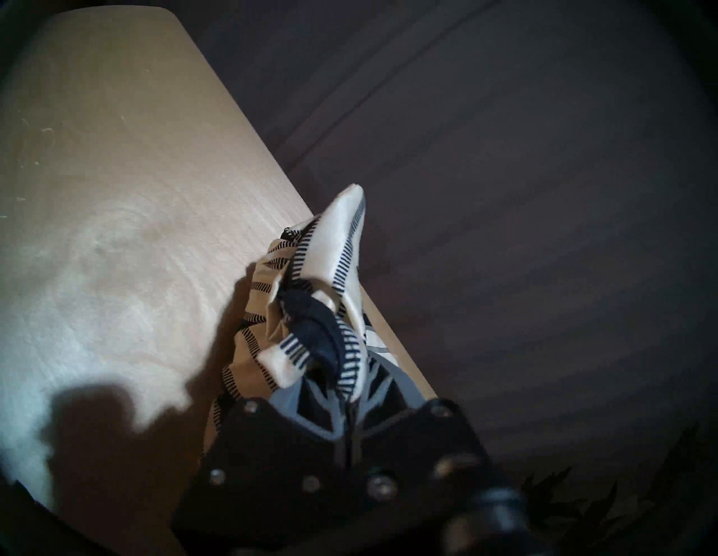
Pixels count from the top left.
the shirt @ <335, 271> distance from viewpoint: 4.5 inches
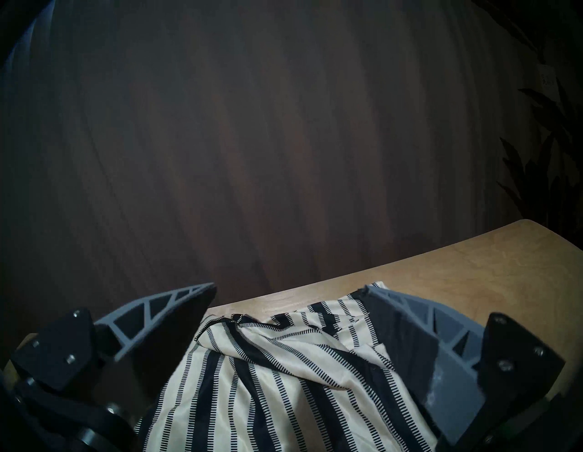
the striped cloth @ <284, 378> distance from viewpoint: 7.2 inches
